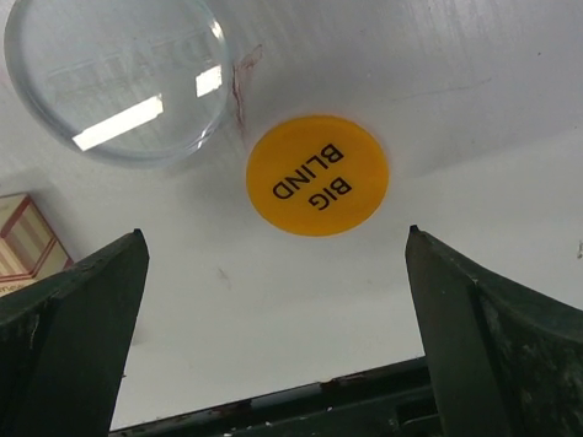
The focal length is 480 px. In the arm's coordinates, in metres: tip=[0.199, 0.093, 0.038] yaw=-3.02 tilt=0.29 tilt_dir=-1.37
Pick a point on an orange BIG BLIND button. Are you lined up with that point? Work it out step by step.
Orange BIG BLIND button: at (319, 170)
Spot straight below the gripper: (280, 199)
Error right in the image ≈ 0.013 m
Error up in the image ≈ 0.011 m
Image right, in the arm's axes = (cos(yaw), sin(yaw)) = (cos(-3.02), sin(-3.02)) = (-0.993, -0.121)
Image up, in the arm's axes = (-sin(yaw), cos(yaw)) = (0.121, -0.993)
Move = error right * image right + error up * image up = 0.013 * (-0.993, -0.121) + 0.011 * (0.121, -0.993) = (-0.012, -0.012) m
Target = tip + move = (0.199, 0.093) + (-0.012, -0.012) = (0.187, 0.081) m
Distance to move = sqrt((-0.012)^2 + (-0.012)^2) = 0.017 m
Lined up (within 0.02 m)? 0.017 < 0.02, so yes
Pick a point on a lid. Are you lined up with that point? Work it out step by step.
Lid: at (118, 59)
Spot straight below the gripper: (280, 199)
Error right in the image ≈ -0.046 m
Error up in the image ≈ 0.051 m
Image right, in the arm's axes = (cos(yaw), sin(yaw)) = (cos(-3.02), sin(-3.02)) = (-0.993, -0.121)
Image up, in the arm's axes = (-sin(yaw), cos(yaw)) = (0.121, -0.993)
Move = error right * image right + error up * image up = -0.046 * (-0.993, -0.121) + 0.051 * (0.121, -0.993) = (0.052, -0.045) m
Target = tip + move = (0.199, 0.093) + (0.052, -0.045) = (0.251, 0.048) m
Distance to move = sqrt(0.052^2 + (-0.045)^2) = 0.069 m
Lined up (within 0.02 m)? 0.069 >= 0.02, so no
